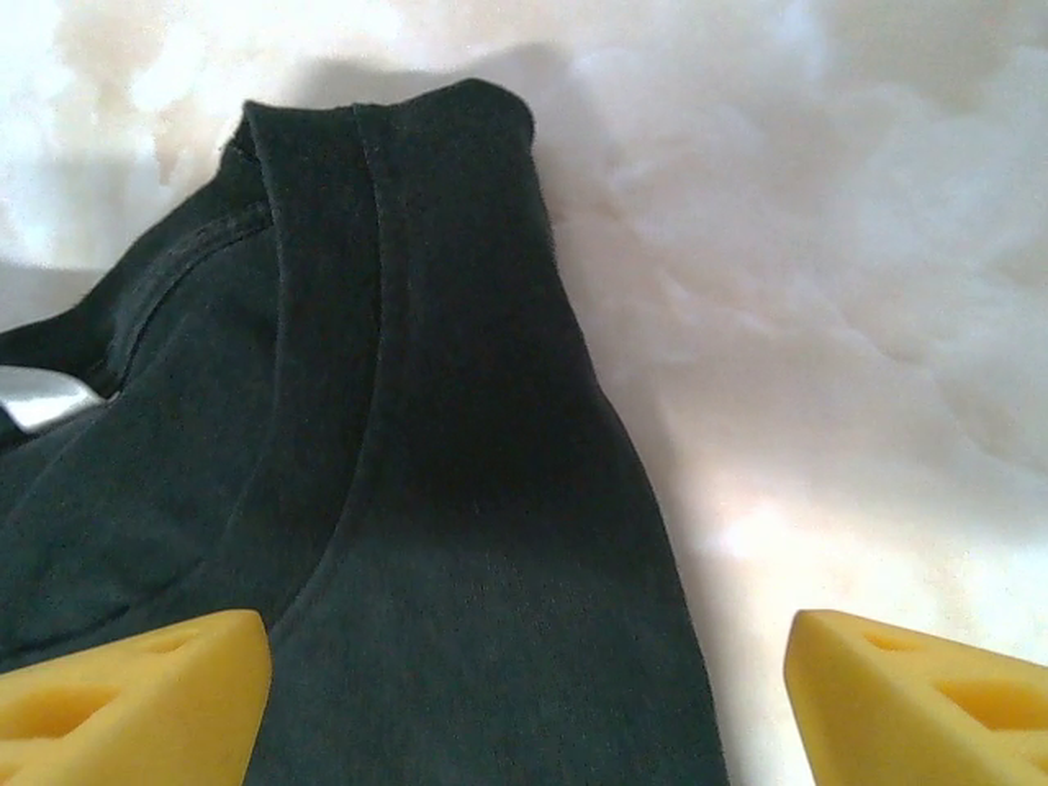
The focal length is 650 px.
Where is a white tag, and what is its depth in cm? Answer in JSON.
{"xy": [38, 397], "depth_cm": 15.2}
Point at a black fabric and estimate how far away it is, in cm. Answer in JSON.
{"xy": [357, 441], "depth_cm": 13.6}
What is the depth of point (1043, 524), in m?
0.121
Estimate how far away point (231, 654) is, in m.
0.082
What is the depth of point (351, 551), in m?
0.135
